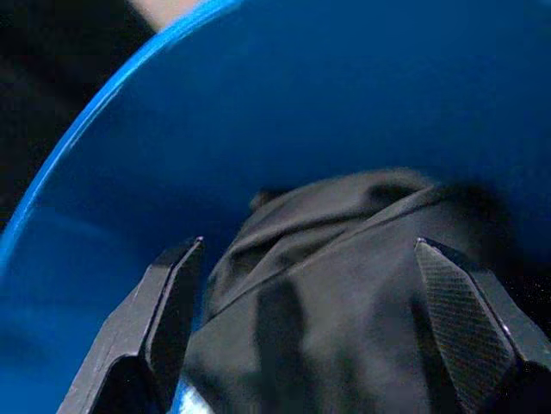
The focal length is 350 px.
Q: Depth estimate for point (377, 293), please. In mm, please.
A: Approx. 128 mm.
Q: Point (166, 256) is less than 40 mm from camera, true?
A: No.
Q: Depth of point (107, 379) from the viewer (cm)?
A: Approx. 6.1 cm.
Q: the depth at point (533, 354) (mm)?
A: Approx. 67 mm.
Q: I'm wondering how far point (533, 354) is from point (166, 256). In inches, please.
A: Approx. 3.3 in.
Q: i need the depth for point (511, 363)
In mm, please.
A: Approx. 68 mm.
